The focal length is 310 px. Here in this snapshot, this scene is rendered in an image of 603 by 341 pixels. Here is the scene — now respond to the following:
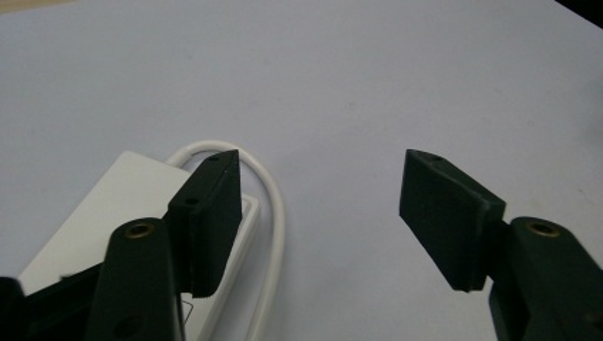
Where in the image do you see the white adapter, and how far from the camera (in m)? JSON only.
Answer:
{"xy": [134, 206], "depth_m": 0.159}

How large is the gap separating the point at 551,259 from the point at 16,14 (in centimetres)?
37.5

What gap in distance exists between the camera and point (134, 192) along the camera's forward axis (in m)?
0.163

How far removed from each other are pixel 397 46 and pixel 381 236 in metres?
0.202

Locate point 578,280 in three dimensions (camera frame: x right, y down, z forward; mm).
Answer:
(52, 21, 57)

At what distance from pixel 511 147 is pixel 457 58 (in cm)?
10.9

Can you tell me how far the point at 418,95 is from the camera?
0.882 feet

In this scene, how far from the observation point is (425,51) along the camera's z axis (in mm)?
306

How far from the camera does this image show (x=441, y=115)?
0.853 ft

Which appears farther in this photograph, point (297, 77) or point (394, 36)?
point (394, 36)

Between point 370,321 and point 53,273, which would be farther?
point 370,321

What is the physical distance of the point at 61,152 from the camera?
0.640 ft

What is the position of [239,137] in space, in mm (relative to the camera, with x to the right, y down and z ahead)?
(-44, -24, 219)

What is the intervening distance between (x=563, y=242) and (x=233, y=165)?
0.282 feet

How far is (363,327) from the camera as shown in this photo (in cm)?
16.5

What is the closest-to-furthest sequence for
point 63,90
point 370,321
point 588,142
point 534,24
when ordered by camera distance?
point 370,321 < point 63,90 < point 588,142 < point 534,24

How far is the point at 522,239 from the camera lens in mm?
67

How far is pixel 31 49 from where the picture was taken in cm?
23.7
